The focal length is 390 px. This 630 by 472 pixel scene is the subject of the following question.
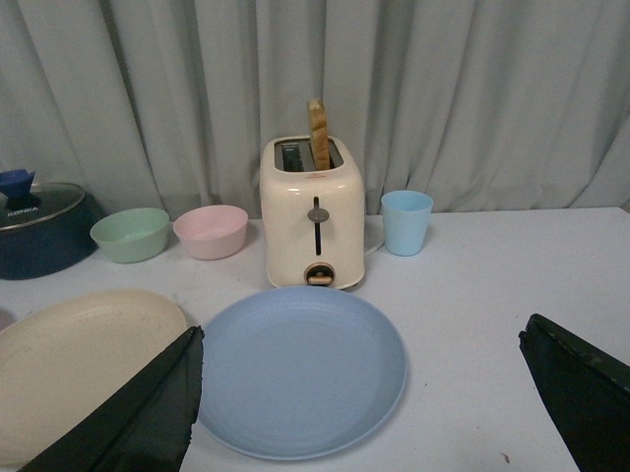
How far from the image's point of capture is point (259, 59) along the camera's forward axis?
1.823 feet

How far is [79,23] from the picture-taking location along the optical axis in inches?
20.44

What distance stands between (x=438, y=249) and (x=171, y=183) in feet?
1.511

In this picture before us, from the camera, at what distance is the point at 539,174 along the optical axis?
675 mm

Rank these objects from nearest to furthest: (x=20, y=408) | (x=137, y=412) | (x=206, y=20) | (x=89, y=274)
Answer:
1. (x=137, y=412)
2. (x=20, y=408)
3. (x=206, y=20)
4. (x=89, y=274)

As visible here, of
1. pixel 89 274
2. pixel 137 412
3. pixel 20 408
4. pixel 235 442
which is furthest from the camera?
pixel 89 274

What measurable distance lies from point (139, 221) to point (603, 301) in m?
0.718

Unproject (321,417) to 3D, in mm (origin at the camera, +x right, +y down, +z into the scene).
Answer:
(6, 167, 368)

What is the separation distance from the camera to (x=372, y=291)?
0.541m

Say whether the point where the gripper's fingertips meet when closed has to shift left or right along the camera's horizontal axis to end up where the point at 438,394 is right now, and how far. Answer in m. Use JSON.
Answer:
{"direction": "right", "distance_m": 0.116}

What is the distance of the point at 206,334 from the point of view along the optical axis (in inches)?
17.38

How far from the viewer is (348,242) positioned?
1.615 feet

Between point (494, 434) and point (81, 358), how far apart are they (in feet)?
1.437

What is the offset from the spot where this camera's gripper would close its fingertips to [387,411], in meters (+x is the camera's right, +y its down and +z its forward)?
(0.058, 0.134, 0.256)

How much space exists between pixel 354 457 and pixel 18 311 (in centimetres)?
48.3

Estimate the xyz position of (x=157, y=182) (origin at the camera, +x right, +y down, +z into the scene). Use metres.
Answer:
(-0.269, -0.100, 0.668)

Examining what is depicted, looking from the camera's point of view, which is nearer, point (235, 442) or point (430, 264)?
point (235, 442)

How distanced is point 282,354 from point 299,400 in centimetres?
6.4

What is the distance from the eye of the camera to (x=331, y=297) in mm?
494

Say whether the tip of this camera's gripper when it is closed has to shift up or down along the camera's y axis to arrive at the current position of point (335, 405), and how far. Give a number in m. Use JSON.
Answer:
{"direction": "down", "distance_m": 0.137}

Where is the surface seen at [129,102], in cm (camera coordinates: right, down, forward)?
(-28.4, -21.1, 59.5)

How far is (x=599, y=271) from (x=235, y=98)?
23.50 inches

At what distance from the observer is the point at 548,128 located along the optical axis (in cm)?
62.6

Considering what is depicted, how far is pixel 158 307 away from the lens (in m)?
0.489

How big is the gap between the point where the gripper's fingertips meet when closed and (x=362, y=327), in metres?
0.374

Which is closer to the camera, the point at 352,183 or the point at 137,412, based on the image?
the point at 137,412
